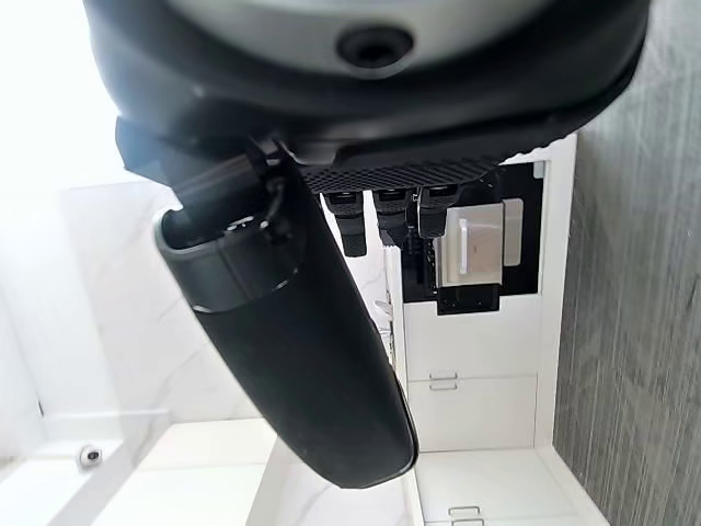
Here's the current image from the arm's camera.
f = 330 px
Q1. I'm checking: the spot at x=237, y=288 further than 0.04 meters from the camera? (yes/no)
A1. yes

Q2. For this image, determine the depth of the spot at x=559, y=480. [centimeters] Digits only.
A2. 141.9

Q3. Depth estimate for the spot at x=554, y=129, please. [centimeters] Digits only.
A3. 6.7

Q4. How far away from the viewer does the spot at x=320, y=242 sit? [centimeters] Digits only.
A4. 8.0

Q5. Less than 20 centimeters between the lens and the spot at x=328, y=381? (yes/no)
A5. yes

